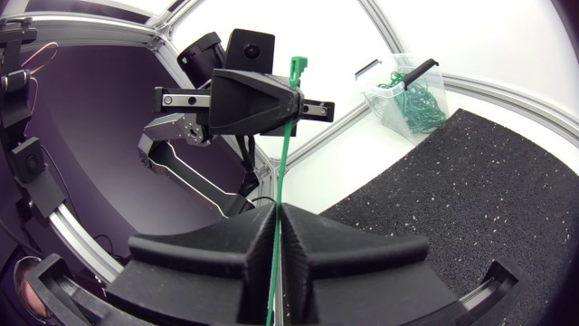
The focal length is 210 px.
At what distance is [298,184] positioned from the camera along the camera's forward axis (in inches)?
27.16

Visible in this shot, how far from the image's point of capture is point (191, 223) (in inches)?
61.50

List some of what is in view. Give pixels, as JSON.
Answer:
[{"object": "transparent bin", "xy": [407, 91]}]

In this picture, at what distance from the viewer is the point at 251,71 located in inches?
7.07

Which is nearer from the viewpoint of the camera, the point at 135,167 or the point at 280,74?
the point at 280,74

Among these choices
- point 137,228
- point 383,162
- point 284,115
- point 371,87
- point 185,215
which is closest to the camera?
point 284,115

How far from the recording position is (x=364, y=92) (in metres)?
0.57

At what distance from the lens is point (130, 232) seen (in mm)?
1043

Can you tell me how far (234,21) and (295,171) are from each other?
625mm

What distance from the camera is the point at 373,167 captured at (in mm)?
497

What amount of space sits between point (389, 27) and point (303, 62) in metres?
0.80

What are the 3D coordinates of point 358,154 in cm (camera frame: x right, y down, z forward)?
(23.3, 0.5, 58.8)

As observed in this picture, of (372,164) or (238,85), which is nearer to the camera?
(238,85)

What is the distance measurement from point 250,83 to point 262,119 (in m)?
0.03

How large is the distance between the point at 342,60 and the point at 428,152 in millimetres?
491

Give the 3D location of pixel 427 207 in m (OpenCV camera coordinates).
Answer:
(0.259, 0.097, 0.288)

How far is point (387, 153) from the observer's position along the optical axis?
0.50 m

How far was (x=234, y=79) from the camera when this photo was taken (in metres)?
0.13
